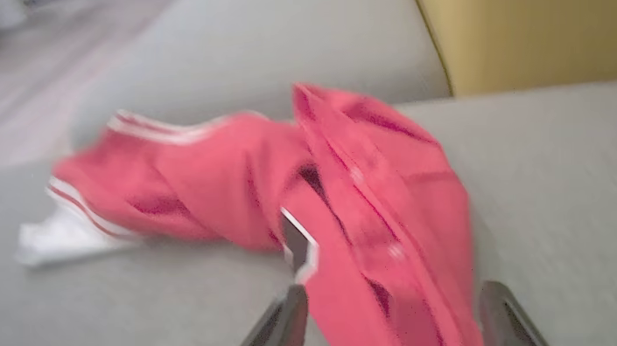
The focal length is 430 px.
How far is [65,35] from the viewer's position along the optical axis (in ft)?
9.090

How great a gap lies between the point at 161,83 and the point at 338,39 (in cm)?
25.9

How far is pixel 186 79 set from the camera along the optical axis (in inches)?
26.74

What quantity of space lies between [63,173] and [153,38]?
570 millimetres

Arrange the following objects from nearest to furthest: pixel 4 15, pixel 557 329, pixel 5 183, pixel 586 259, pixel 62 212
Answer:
pixel 557 329 → pixel 586 259 → pixel 62 212 → pixel 5 183 → pixel 4 15

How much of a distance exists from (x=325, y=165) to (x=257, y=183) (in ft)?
0.129

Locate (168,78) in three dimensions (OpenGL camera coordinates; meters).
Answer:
(-0.193, 0.129, -0.693)

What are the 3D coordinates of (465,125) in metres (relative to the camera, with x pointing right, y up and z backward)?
(0.134, 0.042, -0.368)

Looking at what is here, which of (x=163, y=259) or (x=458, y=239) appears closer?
(x=458, y=239)

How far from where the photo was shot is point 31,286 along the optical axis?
0.312 m

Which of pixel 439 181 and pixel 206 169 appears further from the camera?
pixel 206 169

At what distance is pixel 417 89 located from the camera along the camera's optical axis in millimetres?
611

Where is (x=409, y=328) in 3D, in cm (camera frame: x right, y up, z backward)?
(4.0, -6.3, -16.5)

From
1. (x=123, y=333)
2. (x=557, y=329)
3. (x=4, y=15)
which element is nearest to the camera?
(x=557, y=329)

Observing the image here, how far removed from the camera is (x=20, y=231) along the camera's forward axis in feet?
1.231

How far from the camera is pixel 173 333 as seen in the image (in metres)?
0.244

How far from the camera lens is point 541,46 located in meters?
0.491

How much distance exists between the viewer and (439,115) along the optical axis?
1.303ft

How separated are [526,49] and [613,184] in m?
0.280

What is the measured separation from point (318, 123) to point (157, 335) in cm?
16.2

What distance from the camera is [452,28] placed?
601 millimetres

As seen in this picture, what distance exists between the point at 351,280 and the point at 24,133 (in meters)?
1.798

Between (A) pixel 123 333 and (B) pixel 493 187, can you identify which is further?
(B) pixel 493 187
